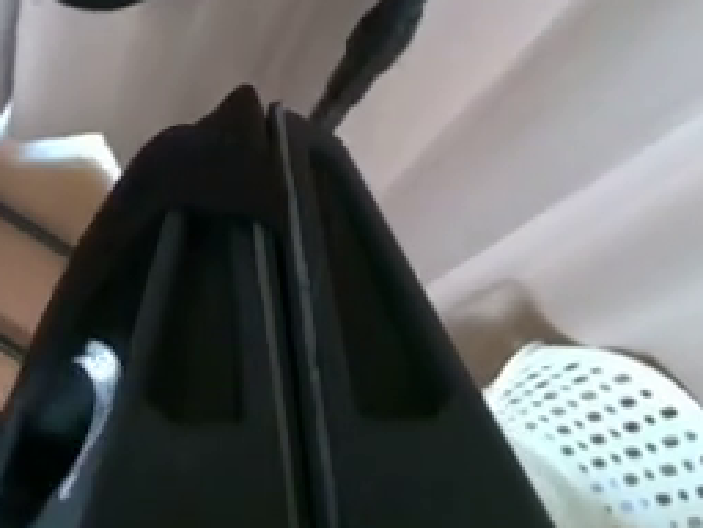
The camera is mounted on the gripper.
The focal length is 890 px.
The spot at [671, 207] and the spot at [146, 34]: distance?
Options: 310 millimeters | 613 millimeters
613 millimeters
Report the depth value at the spot at [693, 449].
Options: 1244 millimeters | 1961 millimeters
1244 millimeters
Check whether the distance from the camera to the spot at [523, 270] is below 2000 millimeters.
Options: No | Yes
Yes
